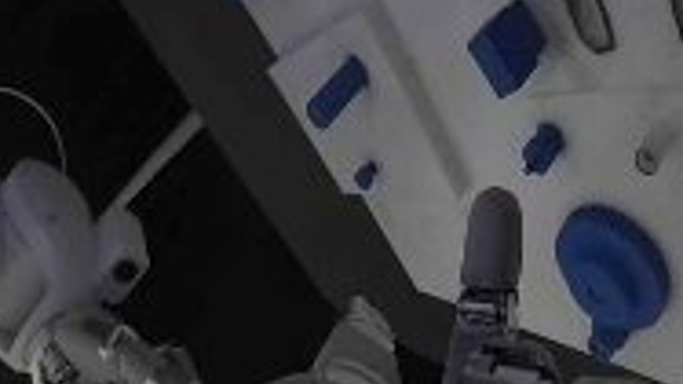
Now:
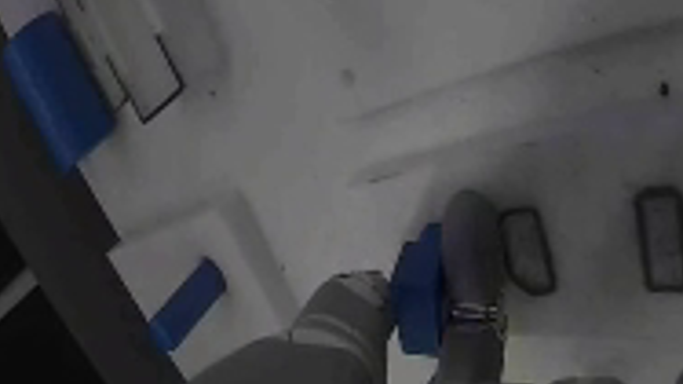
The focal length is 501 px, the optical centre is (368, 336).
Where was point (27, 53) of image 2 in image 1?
out of view
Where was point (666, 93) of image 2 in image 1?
out of view
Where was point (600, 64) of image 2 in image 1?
out of view
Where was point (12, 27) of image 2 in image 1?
out of view
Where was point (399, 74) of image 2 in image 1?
out of view
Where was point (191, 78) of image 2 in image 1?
out of view
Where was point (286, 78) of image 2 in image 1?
out of view
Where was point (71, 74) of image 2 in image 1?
out of view
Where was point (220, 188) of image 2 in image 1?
out of view
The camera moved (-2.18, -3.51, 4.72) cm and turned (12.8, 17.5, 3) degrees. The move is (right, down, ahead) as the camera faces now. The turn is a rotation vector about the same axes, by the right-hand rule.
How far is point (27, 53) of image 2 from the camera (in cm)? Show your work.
Same point in image 1: out of view, so can't triangulate
Depth by eye ≈ 18.9 cm
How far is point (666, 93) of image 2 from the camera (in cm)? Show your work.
Same point in image 1: out of view, so can't triangulate
Depth by eye ≈ 9.6 cm
